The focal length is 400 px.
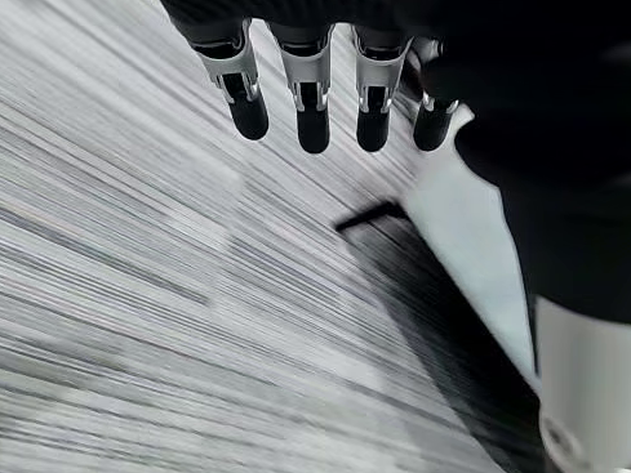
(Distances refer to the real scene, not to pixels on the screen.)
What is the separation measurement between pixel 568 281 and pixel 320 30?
0.358 feet

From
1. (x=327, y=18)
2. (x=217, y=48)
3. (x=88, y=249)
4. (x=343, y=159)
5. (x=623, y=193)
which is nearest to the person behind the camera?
(x=623, y=193)

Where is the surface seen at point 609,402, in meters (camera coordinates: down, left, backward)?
(0.030, -0.052, -0.069)

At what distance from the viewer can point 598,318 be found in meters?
0.064

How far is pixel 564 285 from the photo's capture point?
0.066 metres

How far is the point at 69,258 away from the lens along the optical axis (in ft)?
1.060

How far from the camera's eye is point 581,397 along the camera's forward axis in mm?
73

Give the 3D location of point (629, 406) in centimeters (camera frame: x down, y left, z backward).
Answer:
(3.0, -5.4, -6.8)

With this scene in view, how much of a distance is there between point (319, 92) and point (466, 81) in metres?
0.118

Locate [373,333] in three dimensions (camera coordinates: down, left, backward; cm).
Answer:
(14.2, -8.5, -58.5)

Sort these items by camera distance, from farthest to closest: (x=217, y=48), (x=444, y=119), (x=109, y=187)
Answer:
(x=109, y=187) > (x=444, y=119) > (x=217, y=48)

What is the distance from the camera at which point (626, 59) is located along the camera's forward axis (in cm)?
4.5

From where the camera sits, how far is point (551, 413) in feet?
0.265

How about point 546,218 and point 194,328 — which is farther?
point 194,328

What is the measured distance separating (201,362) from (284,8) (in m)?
0.329

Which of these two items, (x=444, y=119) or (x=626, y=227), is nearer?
(x=626, y=227)

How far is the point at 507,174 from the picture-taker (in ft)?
0.205

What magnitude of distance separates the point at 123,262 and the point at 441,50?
0.349 m

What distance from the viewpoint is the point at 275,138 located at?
0.679 m

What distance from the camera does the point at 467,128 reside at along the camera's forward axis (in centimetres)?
6.9

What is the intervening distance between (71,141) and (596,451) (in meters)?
0.437

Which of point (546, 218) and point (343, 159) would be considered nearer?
point (546, 218)

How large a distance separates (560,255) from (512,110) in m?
0.025
